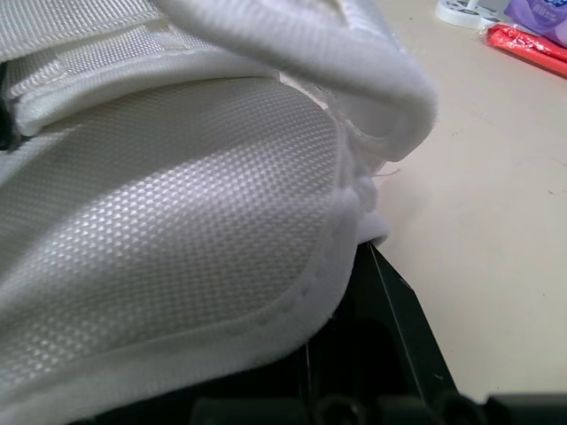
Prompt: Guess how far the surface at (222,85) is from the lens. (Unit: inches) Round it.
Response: Its depth is about 3 inches.

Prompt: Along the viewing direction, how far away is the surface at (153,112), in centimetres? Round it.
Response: That's 6 centimetres.

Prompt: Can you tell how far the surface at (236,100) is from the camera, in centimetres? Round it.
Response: Roughly 7 centimetres.

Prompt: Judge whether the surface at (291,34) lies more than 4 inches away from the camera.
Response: no

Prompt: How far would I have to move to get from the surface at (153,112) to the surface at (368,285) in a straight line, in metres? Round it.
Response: Close to 0.05 metres.

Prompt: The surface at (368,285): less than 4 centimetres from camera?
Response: no

